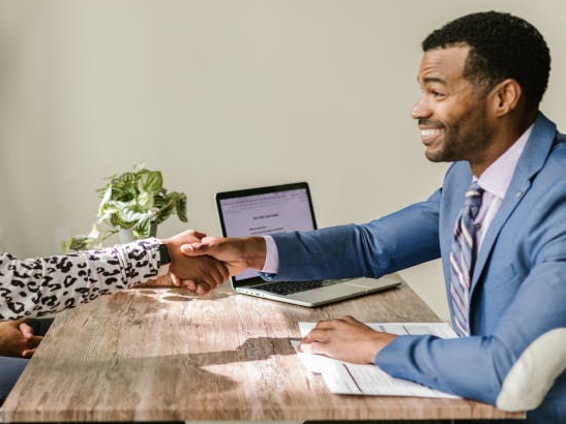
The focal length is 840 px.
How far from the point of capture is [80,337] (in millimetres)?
1686

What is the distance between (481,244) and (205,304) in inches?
26.8

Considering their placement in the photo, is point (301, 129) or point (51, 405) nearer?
point (51, 405)

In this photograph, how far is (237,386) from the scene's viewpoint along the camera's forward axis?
1.42 metres

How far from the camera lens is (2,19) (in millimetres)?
3673

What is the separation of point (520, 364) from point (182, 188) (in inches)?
106

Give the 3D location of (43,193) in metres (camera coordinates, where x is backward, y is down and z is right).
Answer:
(-3.83, -0.08, -1.11)

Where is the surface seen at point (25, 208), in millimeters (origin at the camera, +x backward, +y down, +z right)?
(-3838, -17, -1198)

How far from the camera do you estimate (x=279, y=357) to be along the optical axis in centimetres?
158

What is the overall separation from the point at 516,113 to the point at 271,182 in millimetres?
2240

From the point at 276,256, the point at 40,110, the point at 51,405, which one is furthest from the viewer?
the point at 40,110

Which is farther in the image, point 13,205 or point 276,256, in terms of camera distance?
point 13,205

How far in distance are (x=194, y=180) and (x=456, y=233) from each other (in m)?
2.22

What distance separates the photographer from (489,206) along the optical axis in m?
1.76

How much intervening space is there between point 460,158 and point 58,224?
2.54 meters

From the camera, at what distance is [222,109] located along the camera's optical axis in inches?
150

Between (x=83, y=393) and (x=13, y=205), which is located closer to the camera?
(x=83, y=393)

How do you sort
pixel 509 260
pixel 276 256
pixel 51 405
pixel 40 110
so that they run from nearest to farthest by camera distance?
pixel 51 405 < pixel 509 260 < pixel 276 256 < pixel 40 110

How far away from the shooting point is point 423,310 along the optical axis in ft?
6.40

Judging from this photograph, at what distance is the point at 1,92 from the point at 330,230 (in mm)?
2218

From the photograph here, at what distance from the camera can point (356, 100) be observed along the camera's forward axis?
3.84m

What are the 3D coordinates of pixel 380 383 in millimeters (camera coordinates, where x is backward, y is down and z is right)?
(-1421, 285, 161)

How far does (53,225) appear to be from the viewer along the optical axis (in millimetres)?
3861
